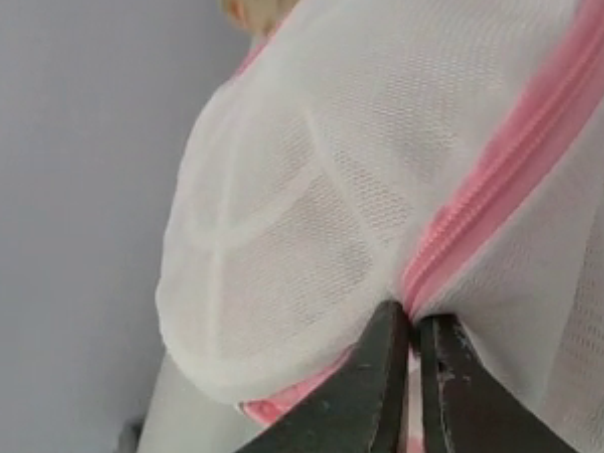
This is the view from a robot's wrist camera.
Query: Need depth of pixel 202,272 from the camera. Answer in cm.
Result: Roughly 18.8 centimetres.
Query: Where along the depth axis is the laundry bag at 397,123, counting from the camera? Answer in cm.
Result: Roughly 14.4 centimetres.
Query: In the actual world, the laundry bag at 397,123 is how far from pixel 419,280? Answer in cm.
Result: Roughly 3.2 centimetres.
